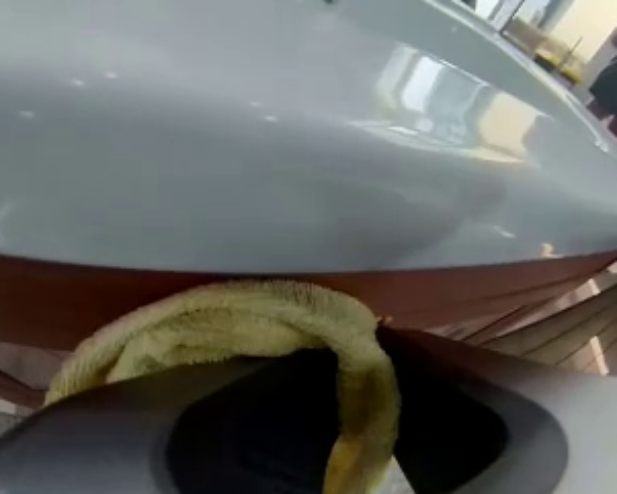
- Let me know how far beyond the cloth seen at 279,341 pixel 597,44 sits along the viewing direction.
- About 149.2cm.
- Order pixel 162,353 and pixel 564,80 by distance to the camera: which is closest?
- Pixel 162,353 is closer.
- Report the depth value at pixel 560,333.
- It's 102.3cm away.
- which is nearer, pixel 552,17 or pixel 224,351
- Pixel 224,351 is closest.
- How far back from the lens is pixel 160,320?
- Roughly 9.2cm from the viewpoint.
